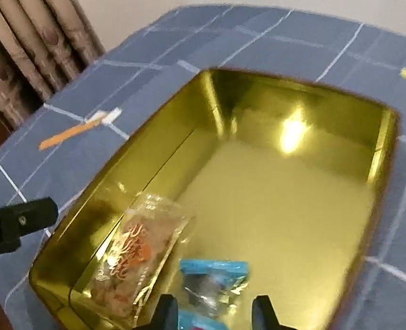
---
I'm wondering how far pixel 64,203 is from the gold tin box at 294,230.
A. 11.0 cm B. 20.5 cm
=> B
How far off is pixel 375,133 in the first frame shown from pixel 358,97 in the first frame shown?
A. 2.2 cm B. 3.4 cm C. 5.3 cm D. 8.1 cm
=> B
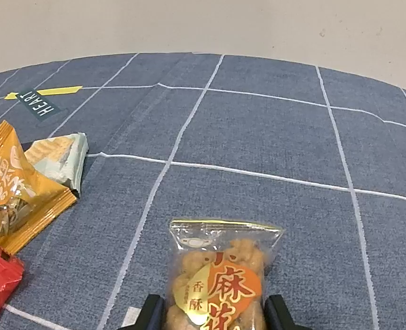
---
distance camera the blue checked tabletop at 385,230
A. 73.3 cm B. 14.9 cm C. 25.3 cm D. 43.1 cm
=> B
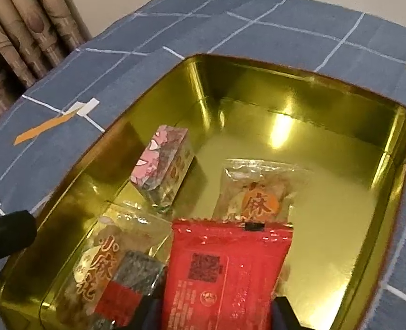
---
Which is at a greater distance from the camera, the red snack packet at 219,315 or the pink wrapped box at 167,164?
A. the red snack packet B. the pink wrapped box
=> B
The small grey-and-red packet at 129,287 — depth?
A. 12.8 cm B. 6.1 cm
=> A
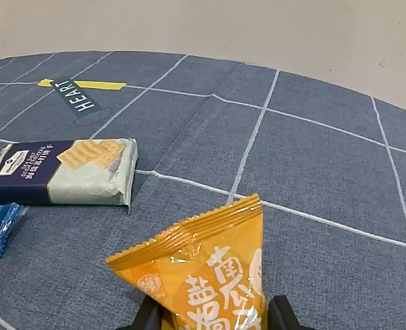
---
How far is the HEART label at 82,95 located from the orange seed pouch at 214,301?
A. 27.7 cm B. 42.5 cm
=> A
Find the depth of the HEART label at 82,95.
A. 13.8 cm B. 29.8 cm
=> B
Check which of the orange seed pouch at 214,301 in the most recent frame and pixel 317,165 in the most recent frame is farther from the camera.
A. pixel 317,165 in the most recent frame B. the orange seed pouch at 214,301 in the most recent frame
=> A
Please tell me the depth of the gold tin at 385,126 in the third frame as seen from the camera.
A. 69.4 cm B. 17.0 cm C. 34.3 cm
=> B
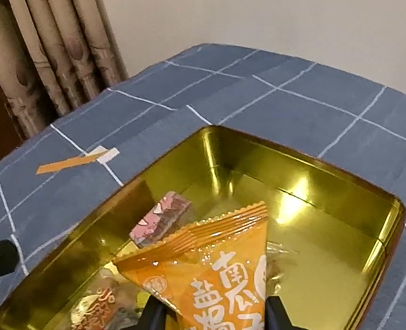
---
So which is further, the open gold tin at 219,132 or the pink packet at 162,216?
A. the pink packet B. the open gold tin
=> B
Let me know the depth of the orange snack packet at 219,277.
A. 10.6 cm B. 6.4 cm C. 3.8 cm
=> A
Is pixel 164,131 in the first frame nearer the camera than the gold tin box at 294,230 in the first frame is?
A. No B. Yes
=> A
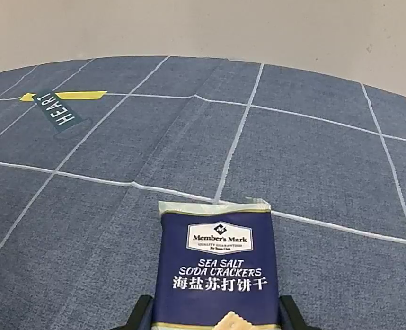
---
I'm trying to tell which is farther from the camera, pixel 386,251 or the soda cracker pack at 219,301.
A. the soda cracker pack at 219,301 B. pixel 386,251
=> B
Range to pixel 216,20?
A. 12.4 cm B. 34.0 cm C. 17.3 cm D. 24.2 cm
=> B
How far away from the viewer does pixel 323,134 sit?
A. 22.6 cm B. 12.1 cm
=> A
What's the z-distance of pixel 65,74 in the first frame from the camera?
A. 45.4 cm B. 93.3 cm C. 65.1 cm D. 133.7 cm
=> B
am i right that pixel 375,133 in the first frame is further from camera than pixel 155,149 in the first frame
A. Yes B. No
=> B
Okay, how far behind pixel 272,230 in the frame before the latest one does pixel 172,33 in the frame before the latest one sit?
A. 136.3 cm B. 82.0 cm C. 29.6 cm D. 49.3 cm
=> D
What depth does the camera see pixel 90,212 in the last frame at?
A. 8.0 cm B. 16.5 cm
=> B
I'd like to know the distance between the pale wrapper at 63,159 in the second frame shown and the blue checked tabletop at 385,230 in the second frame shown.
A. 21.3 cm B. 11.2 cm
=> A
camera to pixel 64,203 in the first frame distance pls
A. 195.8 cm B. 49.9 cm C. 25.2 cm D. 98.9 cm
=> C
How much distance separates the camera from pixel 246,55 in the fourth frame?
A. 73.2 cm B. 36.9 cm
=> B
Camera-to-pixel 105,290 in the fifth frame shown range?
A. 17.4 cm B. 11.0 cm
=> A
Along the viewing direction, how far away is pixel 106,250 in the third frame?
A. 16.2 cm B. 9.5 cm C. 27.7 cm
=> A
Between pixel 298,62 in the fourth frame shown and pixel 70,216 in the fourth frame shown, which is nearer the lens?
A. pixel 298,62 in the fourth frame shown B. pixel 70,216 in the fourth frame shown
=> B
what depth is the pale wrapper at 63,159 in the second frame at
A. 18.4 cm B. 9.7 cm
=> A
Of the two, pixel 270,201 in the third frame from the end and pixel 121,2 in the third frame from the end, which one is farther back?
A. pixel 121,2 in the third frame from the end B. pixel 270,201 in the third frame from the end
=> A
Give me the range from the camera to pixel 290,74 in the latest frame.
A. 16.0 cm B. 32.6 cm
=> B
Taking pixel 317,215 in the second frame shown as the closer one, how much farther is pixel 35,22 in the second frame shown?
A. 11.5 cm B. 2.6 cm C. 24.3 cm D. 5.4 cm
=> C
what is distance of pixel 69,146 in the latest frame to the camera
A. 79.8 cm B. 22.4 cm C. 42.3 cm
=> B
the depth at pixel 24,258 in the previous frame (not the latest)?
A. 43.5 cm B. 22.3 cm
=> B
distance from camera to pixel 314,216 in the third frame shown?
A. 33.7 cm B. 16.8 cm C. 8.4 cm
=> B
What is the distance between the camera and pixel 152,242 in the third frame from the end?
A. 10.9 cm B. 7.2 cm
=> A
